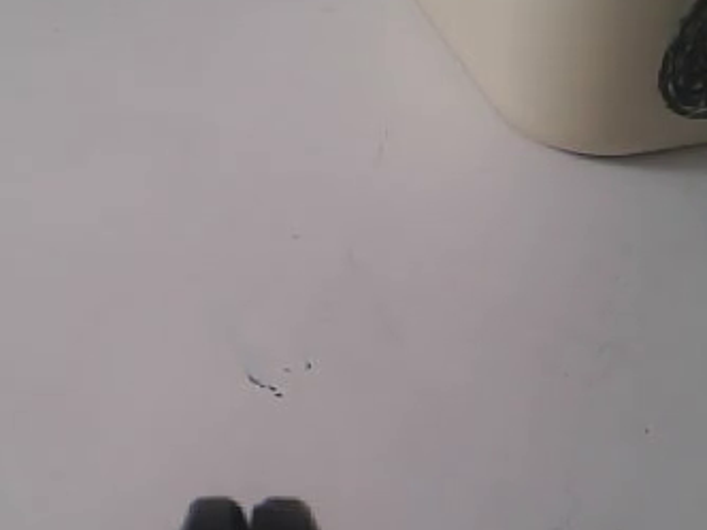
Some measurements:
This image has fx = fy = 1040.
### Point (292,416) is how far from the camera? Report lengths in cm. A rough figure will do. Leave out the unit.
32

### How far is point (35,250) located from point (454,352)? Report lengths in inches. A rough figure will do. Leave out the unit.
6

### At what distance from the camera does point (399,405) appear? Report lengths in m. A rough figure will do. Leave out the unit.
0.32

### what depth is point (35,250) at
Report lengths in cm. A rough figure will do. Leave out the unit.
38

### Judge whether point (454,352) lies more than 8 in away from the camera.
yes

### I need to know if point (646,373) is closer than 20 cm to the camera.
no

